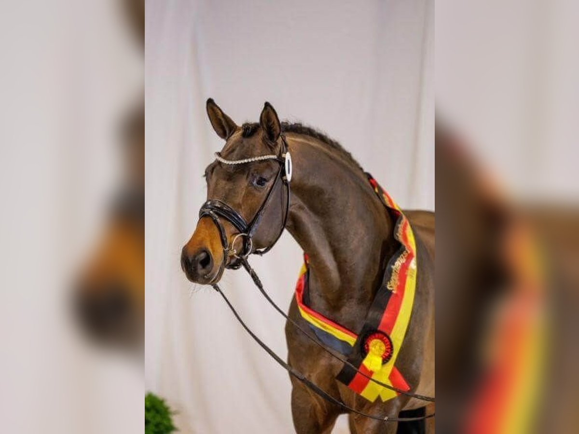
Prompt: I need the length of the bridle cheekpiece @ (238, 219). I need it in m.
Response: 0.55 m.

